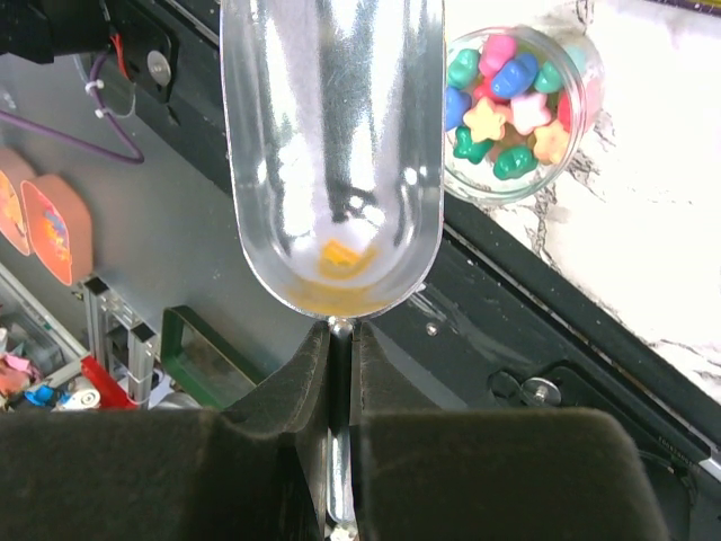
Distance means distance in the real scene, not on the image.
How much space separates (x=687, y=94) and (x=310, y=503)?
25.1 cm

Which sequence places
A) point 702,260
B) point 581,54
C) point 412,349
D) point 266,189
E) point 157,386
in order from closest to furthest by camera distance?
point 266,189
point 581,54
point 702,260
point 412,349
point 157,386

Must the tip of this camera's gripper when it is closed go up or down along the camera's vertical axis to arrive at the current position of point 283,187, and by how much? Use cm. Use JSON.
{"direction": "up", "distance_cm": 4.3}

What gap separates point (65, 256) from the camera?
0.696m

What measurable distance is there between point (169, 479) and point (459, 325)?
1.123 feet

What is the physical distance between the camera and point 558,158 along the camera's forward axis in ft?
0.749

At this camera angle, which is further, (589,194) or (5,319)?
(5,319)

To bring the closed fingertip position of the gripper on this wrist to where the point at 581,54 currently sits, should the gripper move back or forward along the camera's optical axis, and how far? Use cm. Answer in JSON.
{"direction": "forward", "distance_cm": 5.8}

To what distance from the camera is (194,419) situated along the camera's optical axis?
0.109 ft

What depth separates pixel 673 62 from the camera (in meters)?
0.208

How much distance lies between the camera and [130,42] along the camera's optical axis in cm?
40.4

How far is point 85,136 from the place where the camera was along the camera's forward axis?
55.3 cm

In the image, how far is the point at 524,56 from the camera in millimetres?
209

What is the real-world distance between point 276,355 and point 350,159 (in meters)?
0.454

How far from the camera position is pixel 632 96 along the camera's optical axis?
22.3 cm

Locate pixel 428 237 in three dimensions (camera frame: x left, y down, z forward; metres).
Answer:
(-0.018, -0.010, 0.124)

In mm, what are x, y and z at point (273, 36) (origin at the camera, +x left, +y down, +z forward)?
(22, -58, 107)

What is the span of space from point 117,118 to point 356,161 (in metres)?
0.482

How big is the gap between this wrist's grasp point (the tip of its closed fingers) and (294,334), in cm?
35.9

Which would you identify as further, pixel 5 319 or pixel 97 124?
pixel 5 319

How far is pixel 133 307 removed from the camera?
721 mm

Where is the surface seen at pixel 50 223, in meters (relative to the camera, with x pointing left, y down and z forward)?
(0.505, -0.079, 0.705)

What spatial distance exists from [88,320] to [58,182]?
0.294 meters

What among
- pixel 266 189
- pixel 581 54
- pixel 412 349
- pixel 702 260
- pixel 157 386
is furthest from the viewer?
pixel 157 386

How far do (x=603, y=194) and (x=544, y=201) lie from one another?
0.108 ft

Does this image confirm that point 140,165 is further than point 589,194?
Yes

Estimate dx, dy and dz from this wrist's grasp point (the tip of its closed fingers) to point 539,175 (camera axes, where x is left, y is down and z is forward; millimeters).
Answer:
(-105, -75, 100)
